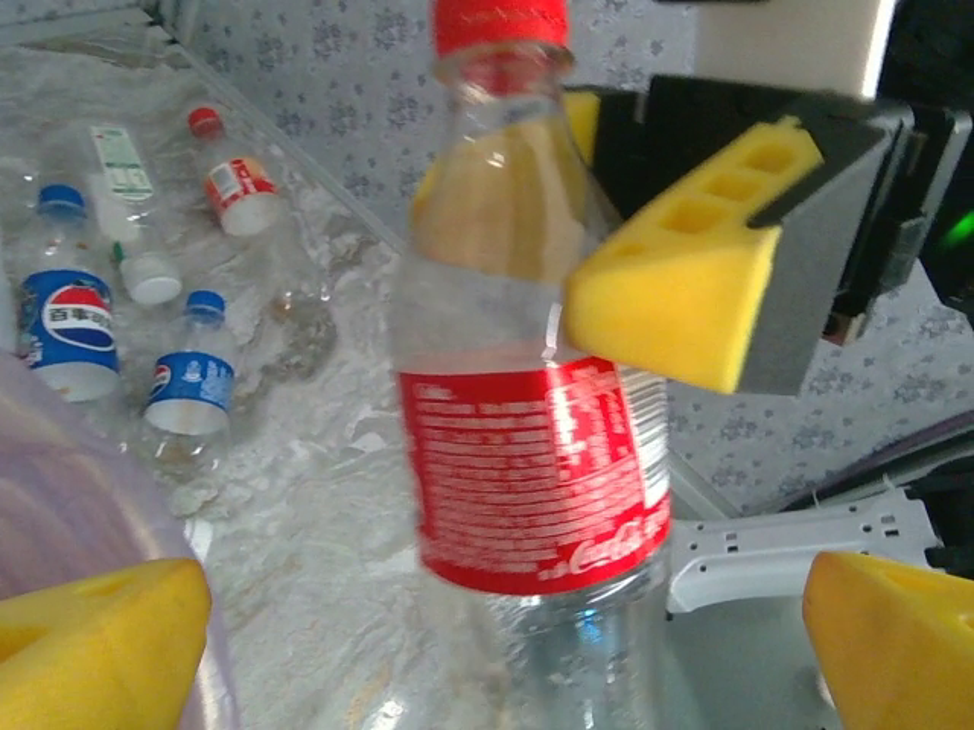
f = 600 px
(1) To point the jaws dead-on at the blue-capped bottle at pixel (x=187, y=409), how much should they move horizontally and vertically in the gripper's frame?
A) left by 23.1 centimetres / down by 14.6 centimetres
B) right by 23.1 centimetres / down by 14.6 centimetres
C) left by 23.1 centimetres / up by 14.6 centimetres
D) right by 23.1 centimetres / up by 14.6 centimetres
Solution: A
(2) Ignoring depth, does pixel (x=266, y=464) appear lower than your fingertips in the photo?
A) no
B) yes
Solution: A
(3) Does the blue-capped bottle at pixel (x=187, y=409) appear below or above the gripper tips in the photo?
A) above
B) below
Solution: A
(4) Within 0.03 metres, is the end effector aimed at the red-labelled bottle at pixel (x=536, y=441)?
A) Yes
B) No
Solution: A
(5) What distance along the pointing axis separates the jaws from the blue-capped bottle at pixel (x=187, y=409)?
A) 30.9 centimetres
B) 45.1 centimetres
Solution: A
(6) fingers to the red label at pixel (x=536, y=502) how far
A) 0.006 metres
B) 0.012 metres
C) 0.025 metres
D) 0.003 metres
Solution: C
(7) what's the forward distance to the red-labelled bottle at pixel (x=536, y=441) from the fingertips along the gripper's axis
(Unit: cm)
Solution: 2.8 centimetres.
